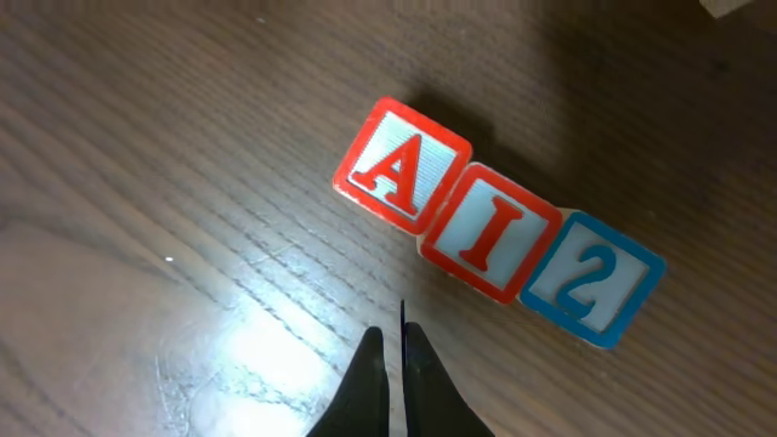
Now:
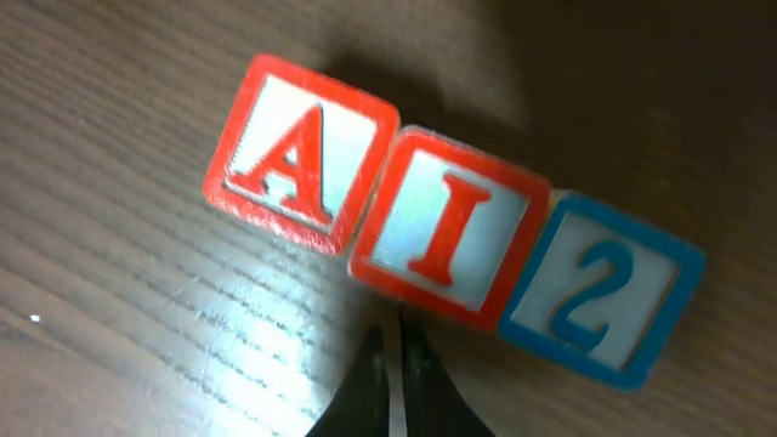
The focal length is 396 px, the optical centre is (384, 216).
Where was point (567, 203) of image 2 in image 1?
[575, 218]
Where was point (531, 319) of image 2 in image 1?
[542, 293]
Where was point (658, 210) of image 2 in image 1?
[644, 232]
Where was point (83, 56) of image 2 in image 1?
[230, 70]
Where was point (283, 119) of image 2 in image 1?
[393, 141]
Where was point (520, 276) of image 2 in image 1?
[539, 263]
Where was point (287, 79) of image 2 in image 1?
[400, 115]
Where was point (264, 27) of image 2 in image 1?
[367, 64]
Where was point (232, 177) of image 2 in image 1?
[353, 176]
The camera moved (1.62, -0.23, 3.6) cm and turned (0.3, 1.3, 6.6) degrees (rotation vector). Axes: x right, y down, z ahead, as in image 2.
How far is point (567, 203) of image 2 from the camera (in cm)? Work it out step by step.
In image 1: (575, 218)
Lens distortion: small
Without the rotation = (575, 218) rotated by (-0.3, -1.3, -6.6) degrees = (563, 199)
Parallax in x = 563 - 567 = -4 px, too small to triangulate
Depth ~ 7.1 cm
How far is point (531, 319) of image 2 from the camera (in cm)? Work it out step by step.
In image 1: (542, 293)
Lens distortion: small
Without the rotation = (542, 293) rotated by (-0.3, -1.3, -6.6) degrees = (540, 276)
Parallax in y = 276 - 319 = -43 px
Pixels from centre = 276 - 216 = 60 px
Depth = (focal length * move down - pixels from centre * move ahead) / parallax = (396 * (-0.23) - 60 * 3.6) / (-43) = (-91.08 - 216) / (-43) = -307.08 / (-43) = 7.1 cm
